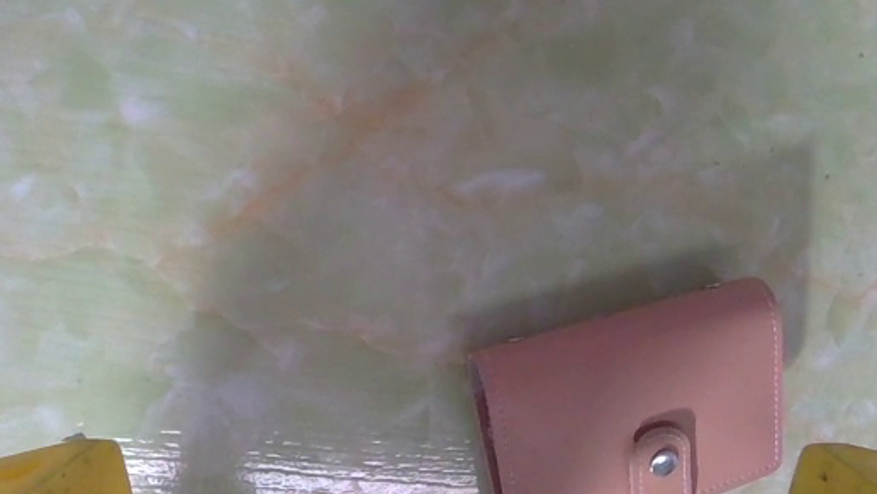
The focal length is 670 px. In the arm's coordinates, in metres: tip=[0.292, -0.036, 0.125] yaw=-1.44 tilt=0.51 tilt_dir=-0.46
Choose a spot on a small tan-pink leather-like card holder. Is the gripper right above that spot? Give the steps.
Small tan-pink leather-like card holder: at (621, 420)
Going straight down, the gripper lands at: (347, 290)
Offset right in the image ≈ 0.083 m
Offset up in the image ≈ -0.041 m
Image right, in the arm's axes = (cos(yaw), sin(yaw)) = (cos(-1.44), sin(-1.44)) = (0.130, -0.991)
Image up, in the arm's axes = (-sin(yaw), cos(yaw)) = (0.991, 0.130)
Move = offset right * image right + offset up * image up = 0.083 * (0.130, -0.991) + (-0.041) * (0.991, 0.130) = (-0.030, -0.088) m
Target = tip + move = (0.292, -0.036) + (-0.030, -0.088) = (0.262, -0.124) m
Distance to move = sqrt((-0.030)^2 + (-0.088)^2) = 0.093 m
Lined up (within 0.02 m)? 0.093 >= 0.02, so no
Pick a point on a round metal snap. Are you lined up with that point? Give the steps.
Round metal snap: at (662, 464)
Going straight down, the gripper lands at: (347, 290)
Offset right in the image ≈ 0.098 m
Offset up in the image ≈ -0.056 m
Image right, in the arm's axes = (cos(yaw), sin(yaw)) = (cos(-1.44), sin(-1.44)) = (0.130, -0.991)
Image up, in the arm's axes = (-sin(yaw), cos(yaw)) = (0.991, 0.130)
Move = offset right * image right + offset up * image up = 0.098 * (0.130, -0.991) + (-0.056) * (0.991, 0.130) = (-0.043, -0.104) m
Target = tip + move = (0.292, -0.036) + (-0.043, -0.104) = (0.249, -0.140) m
Distance to move = sqrt((-0.043)^2 + (-0.104)^2) = 0.113 m
Lined up (within 0.02 m)? 0.113 >= 0.02, so no
